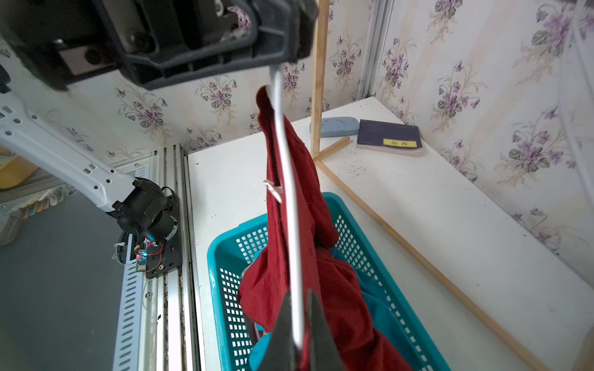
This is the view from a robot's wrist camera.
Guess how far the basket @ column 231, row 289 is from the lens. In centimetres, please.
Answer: approximately 35.7 centimetres
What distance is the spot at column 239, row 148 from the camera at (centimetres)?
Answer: approximately 67.0 centimetres
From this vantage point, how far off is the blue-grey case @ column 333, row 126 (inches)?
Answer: approximately 26.2 inches
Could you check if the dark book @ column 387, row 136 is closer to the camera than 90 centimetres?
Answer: yes
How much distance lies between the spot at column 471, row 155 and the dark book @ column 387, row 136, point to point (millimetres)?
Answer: approximately 218 millimetres
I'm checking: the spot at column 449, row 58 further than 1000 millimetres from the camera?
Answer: no
